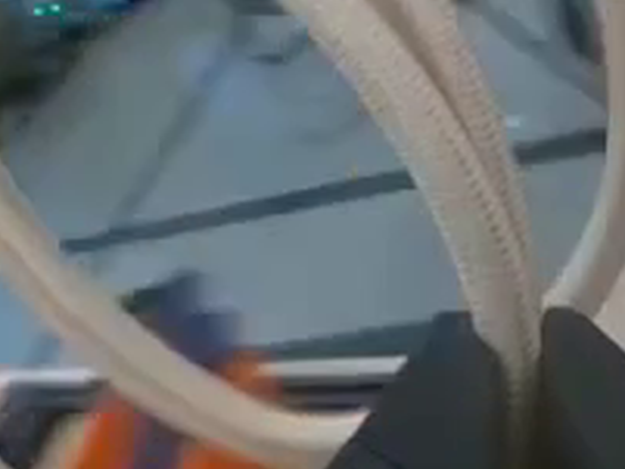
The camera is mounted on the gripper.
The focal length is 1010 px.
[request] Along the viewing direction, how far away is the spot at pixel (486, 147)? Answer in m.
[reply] 0.1
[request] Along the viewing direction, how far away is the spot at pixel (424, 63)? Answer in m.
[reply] 0.1
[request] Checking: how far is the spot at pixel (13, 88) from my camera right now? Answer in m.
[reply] 4.7
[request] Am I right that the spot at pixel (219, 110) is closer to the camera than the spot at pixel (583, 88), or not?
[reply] No.
